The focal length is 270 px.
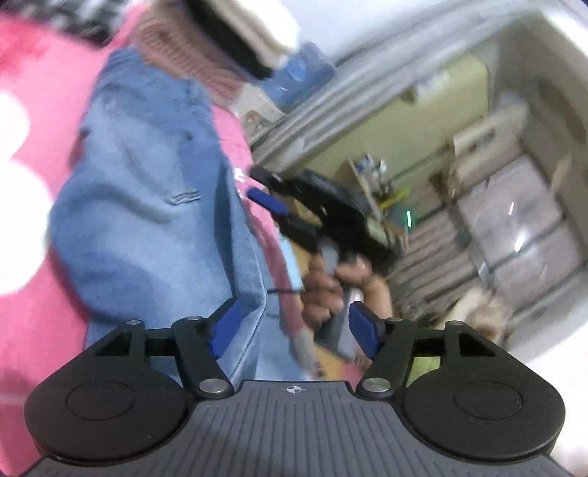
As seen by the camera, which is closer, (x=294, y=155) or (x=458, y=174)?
(x=294, y=155)

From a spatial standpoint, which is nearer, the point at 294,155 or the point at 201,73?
the point at 201,73

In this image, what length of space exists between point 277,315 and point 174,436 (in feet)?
0.792

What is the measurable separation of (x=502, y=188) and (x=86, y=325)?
327.5 centimetres

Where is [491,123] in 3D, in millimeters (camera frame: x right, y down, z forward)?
(1568, -939, 1639)

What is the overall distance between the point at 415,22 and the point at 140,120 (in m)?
1.737

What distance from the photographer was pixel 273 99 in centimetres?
136.8

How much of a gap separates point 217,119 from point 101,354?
416 millimetres

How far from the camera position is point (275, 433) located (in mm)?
46

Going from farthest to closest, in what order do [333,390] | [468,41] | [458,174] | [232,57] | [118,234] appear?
1. [458,174]
2. [468,41]
3. [232,57]
4. [118,234]
5. [333,390]

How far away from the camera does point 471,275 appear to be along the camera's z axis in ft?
7.659

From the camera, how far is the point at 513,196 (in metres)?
2.244

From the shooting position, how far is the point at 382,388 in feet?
0.194

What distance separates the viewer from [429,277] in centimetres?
255.4

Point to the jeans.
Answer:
[147,206]

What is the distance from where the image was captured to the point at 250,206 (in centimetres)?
36.1

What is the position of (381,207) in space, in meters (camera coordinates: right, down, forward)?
(0.582, -0.227, 1.792)

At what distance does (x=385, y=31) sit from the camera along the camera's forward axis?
1216 millimetres
